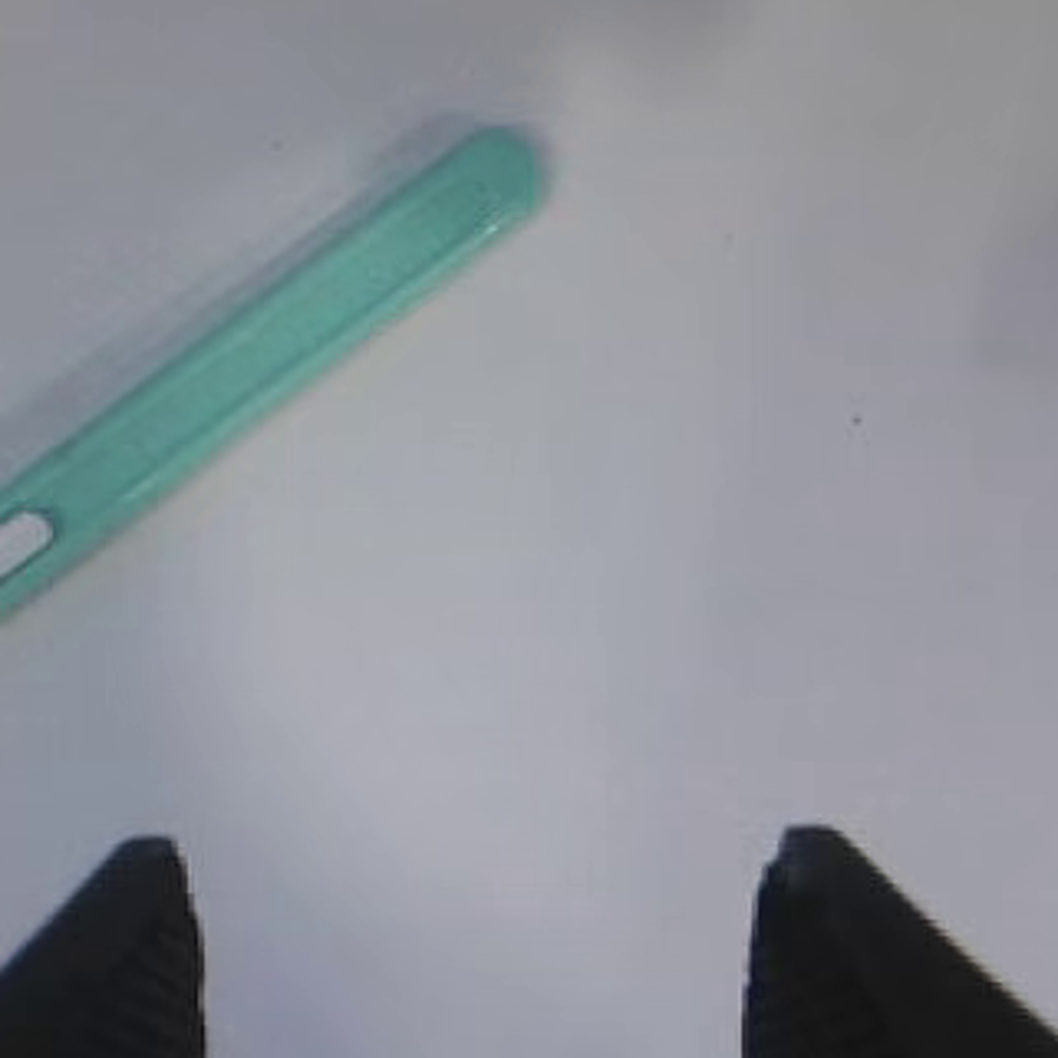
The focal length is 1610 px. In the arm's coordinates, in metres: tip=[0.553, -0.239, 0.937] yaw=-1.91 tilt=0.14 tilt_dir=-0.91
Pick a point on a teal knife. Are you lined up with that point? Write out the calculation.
Teal knife: at (196, 407)
Where the gripper would land: (381, 426)
Offset right in the image: about -0.028 m
Offset up in the image: about 0.005 m
Image right, in the arm's axes = (cos(yaw), sin(yaw)) = (cos(-1.91), sin(-1.91)) = (-0.333, -0.943)
Image up, in the arm's axes = (-sin(yaw), cos(yaw)) = (0.943, -0.333)
Move = offset right * image right + offset up * image up = -0.028 * (-0.333, -0.943) + 0.005 * (0.943, -0.333) = (0.014, 0.025) m
Target = tip + move = (0.553, -0.239) + (0.014, 0.025) = (0.567, -0.214) m
Length of the move = sqrt(0.014^2 + 0.025^2) = 0.029 m
Lined up (within 0.02 m)? 0.029 >= 0.02, so no
